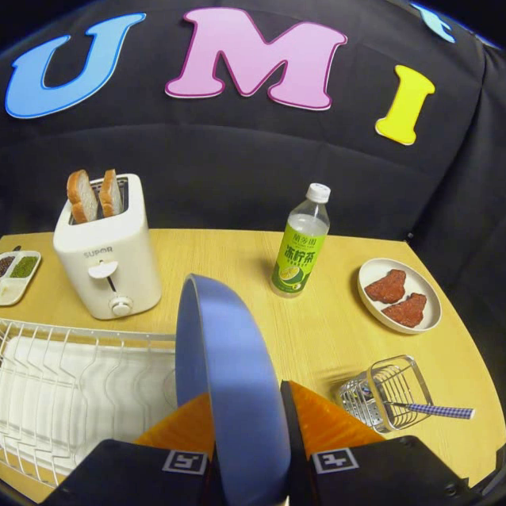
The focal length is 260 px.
[request] If this picture were rotated 180 degrees, would the green bottle located at [308, 224] end up to the right or left of the white toaster located at [104, 246]?
[reply] left
[request] Which way, left or right in the camera view, would the white toaster located at [104, 246] need to slide to close the horizontal gap with the green bottle located at [308, 224]?
[reply] right
